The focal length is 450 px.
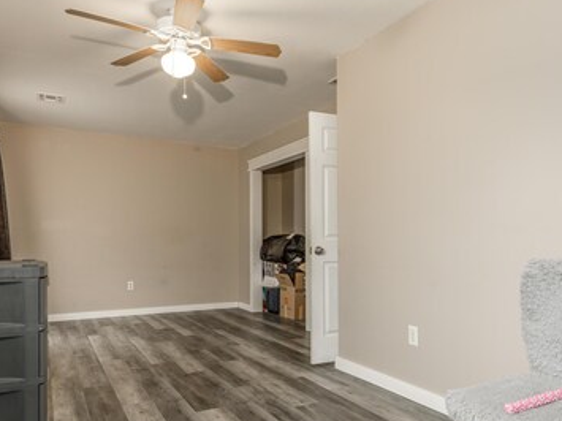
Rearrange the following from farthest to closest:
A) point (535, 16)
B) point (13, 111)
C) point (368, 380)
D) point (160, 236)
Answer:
point (160, 236), point (13, 111), point (368, 380), point (535, 16)

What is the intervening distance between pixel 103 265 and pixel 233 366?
2994 millimetres

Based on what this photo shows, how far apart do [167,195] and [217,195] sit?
28.2 inches

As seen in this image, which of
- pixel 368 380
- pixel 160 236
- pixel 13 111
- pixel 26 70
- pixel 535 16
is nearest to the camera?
pixel 535 16

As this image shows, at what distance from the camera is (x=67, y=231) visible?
5.62 meters

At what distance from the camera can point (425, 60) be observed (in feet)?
9.01

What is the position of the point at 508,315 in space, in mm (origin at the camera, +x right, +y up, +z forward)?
(1111, -515, 2126)

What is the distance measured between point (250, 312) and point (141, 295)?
56.9 inches

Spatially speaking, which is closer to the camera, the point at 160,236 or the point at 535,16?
the point at 535,16

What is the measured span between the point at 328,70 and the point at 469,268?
6.97 ft

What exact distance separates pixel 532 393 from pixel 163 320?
4666mm

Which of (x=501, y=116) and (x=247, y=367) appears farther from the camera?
(x=247, y=367)

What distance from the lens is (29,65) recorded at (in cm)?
374

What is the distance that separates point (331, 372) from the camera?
10.8 feet

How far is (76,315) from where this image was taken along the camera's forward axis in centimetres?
558

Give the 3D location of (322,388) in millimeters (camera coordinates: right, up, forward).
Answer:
(277, -1188, 2924)

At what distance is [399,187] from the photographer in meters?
2.89

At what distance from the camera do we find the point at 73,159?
572 cm

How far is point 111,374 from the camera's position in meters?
3.31

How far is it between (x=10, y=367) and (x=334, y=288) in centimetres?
240

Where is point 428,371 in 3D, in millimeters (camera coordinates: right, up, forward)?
(871, -950, 2574)

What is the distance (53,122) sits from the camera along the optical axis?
5.43m

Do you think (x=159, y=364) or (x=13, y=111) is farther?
(x=13, y=111)
